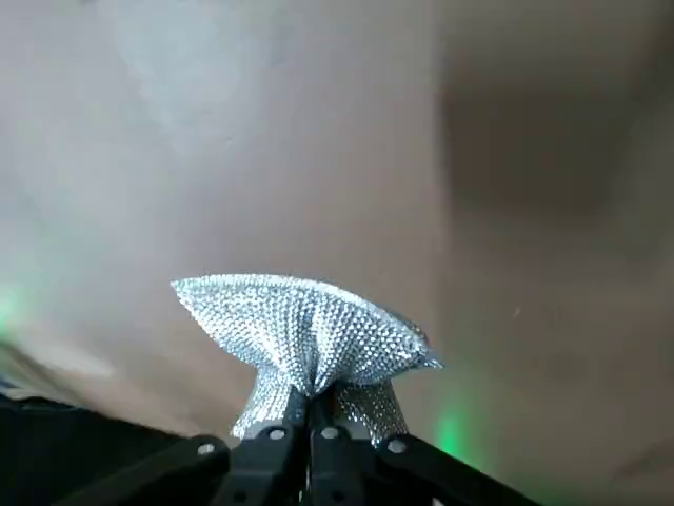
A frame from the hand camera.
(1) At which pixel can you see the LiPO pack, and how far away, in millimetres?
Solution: There isn't a LiPO pack in this view.
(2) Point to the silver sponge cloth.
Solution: [304, 337]
